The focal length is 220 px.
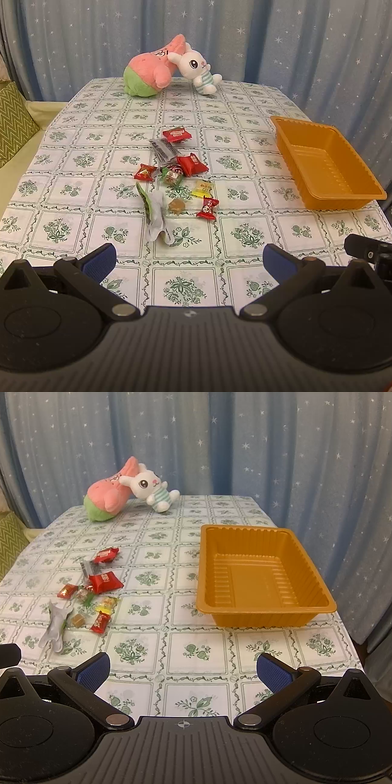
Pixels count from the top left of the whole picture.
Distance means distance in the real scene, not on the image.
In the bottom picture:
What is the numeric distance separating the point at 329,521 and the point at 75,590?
978 mm

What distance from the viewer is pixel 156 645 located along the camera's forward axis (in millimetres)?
333

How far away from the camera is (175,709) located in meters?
0.26

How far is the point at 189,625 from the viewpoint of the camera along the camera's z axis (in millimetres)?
362

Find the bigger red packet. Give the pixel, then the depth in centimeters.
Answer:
(104, 581), 41.2 centimeters

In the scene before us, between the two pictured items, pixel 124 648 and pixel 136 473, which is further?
pixel 136 473

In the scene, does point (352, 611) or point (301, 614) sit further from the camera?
point (352, 611)

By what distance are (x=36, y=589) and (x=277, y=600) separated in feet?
1.74

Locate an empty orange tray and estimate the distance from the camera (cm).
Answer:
(262, 577), 45.9 cm

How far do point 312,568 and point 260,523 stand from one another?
321mm

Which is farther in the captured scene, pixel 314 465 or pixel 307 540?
pixel 307 540

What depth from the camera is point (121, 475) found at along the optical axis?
0.66 metres

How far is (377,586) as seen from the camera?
37.73 inches

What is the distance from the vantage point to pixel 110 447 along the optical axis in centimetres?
89.2

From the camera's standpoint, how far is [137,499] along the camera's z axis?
0.87 m

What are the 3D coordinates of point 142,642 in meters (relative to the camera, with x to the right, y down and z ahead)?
(-0.083, 0.084, 0.337)

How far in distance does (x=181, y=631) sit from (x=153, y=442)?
2.854 feet

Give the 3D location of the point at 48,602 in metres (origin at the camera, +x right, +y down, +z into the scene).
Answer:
(-0.309, 0.026, 0.403)

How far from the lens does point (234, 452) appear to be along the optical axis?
812mm
